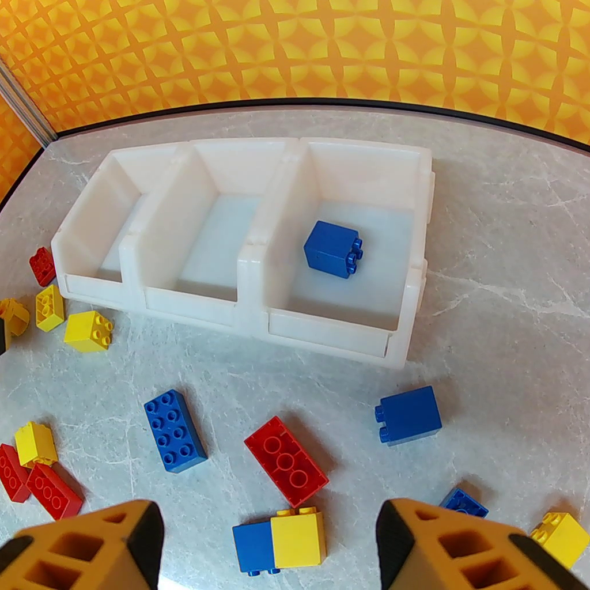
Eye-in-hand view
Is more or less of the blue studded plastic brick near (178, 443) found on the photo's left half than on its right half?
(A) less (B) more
(B) more

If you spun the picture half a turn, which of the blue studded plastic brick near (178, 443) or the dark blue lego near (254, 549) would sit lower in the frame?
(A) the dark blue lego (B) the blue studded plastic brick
(B) the blue studded plastic brick

